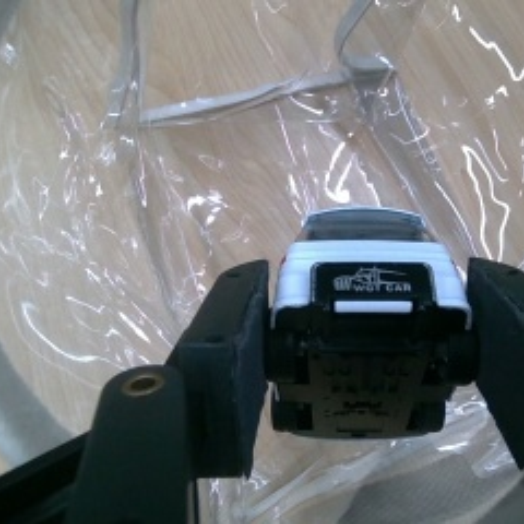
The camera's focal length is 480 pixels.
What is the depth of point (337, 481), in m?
0.250
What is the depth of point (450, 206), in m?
0.315
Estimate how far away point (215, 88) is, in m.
0.313
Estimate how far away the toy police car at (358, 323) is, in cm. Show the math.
Actual size ≈ 3.9 cm
Opposite edges: (271, 323), (470, 323)
Apparent size = 470 − 271 = 199 px
Depth = focal length × actual size / apparent size = 480 × 3.9 / 199 = 9.4 cm
